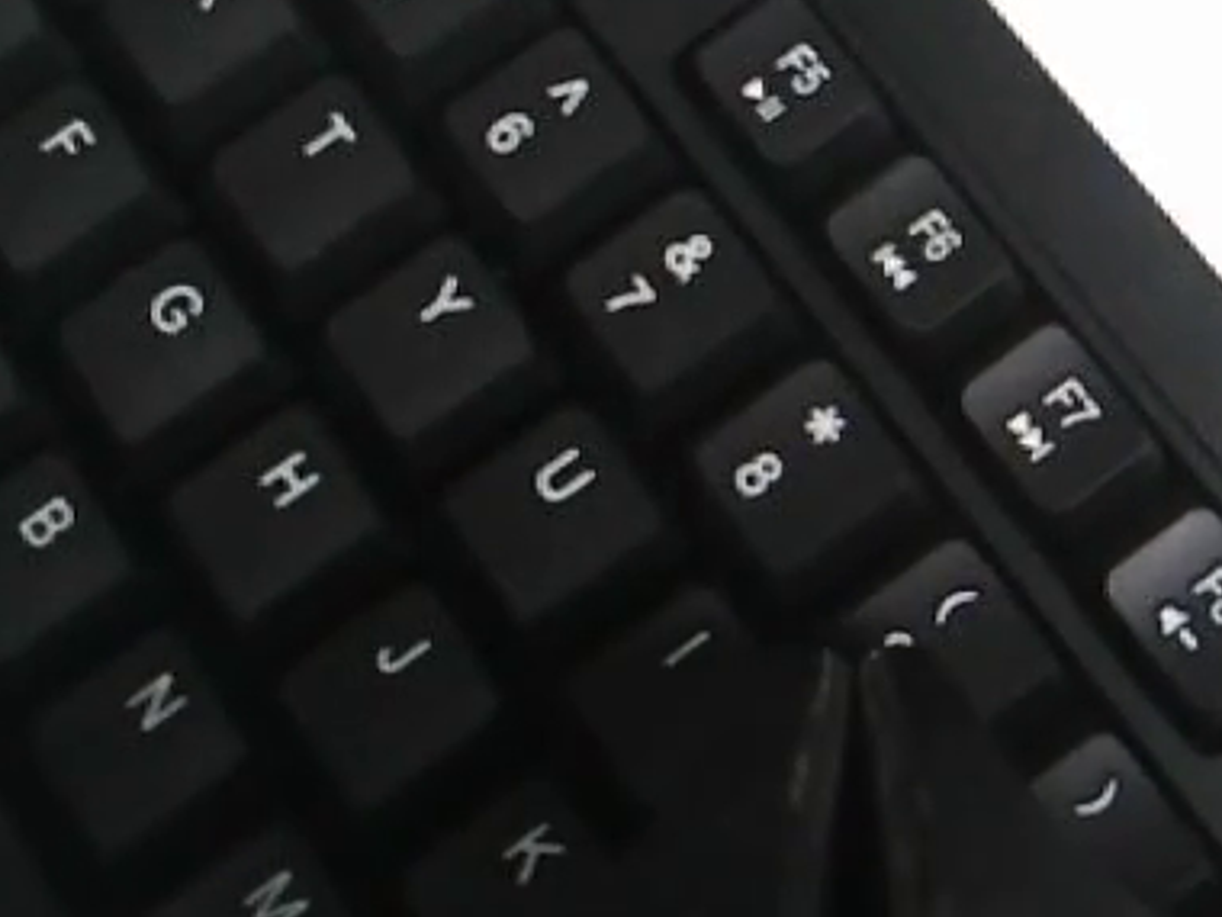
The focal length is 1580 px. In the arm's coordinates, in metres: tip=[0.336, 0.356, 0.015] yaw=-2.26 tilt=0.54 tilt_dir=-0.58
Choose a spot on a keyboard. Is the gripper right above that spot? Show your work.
Keyboard: at (422, 287)
Going straight down, the gripper lands at: (852, 841)
Error right in the picture ≈ -0.038 m
Error up in the picture ≈ 0.046 m
Picture right, in the arm's axes = (cos(yaw), sin(yaw)) = (cos(-2.26), sin(-2.26)) = (-0.636, -0.772)
Picture up, in the arm's axes = (-sin(yaw), cos(yaw)) = (0.772, -0.636)
Move = error right * picture right + error up * picture up = -0.038 * (-0.636, -0.772) + 0.046 * (0.772, -0.636) = (0.060, 0.000) m
New position = tip + move = (0.336, 0.356) + (0.060, 0.000) = (0.396, 0.356) m
Distance to move = sqrt(0.060^2 + 0.000^2) = 0.060 m
Lined up (within 0.02 m)? 0.060 >= 0.02, so no
